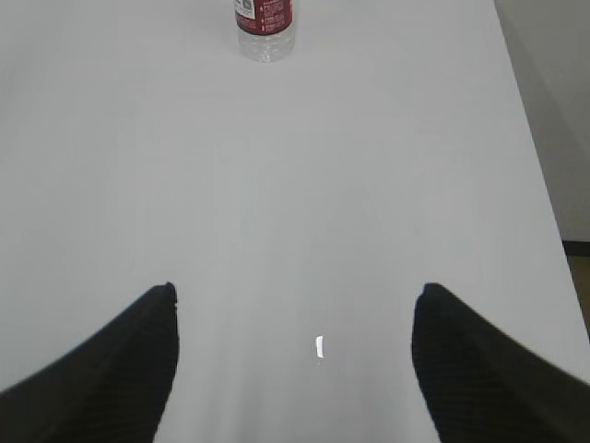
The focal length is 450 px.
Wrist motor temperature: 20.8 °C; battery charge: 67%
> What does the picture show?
Two dark gripper fingers reach over a pale, mostly empty surface with a small white scrap on it and the bottom of a clear container with a red label at the top edge.
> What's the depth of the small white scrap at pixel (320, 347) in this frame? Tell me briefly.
Looks like 33 centimetres.
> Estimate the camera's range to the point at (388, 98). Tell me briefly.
About 48 centimetres from the camera.
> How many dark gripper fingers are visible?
Two fingers
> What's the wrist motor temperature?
20.8 °C
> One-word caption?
Tabletop
